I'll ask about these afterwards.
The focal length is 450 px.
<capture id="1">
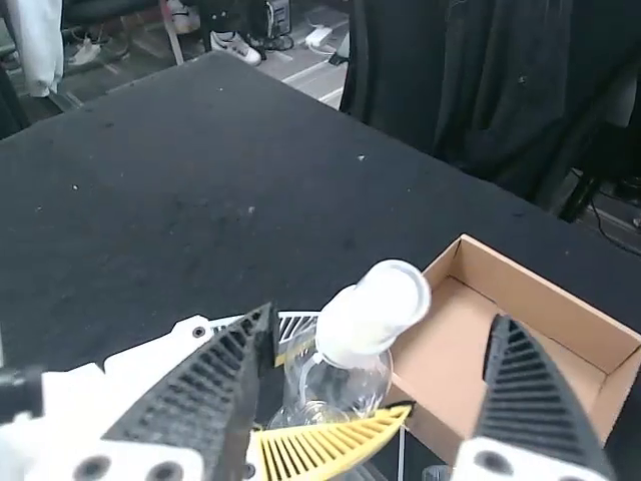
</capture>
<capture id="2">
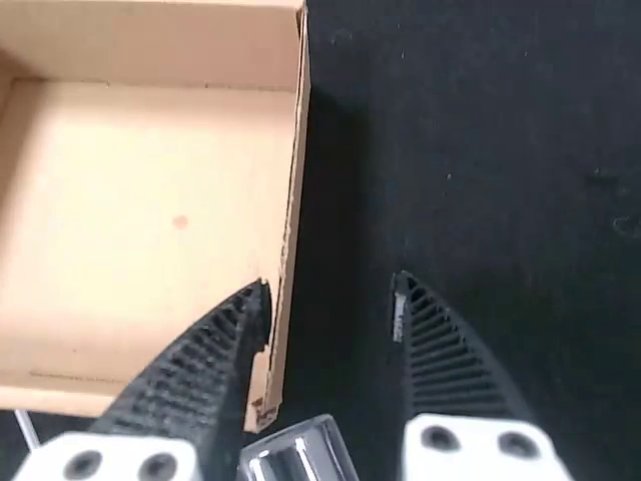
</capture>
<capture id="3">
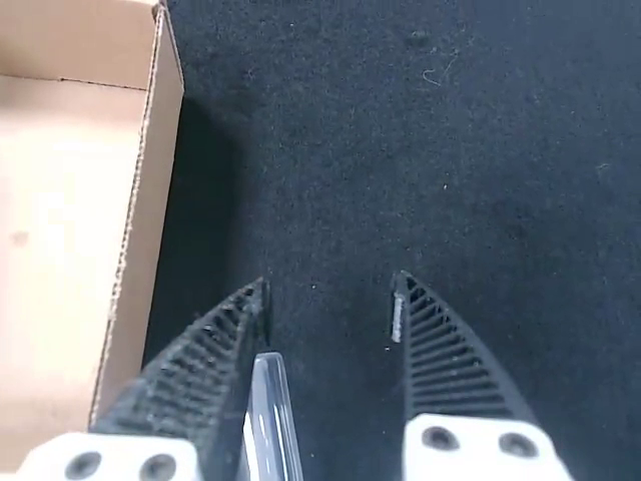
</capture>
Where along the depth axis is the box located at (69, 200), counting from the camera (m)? 0.182 m
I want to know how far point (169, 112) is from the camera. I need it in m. 0.165 m
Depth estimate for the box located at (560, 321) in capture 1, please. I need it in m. 0.349 m
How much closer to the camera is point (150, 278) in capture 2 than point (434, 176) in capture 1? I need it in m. 0.284 m
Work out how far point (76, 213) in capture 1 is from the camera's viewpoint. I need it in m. 0.457 m
